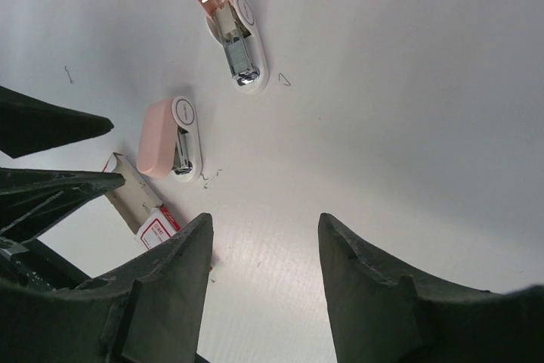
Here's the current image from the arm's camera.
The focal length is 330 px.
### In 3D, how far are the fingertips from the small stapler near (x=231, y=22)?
15.0 centimeters

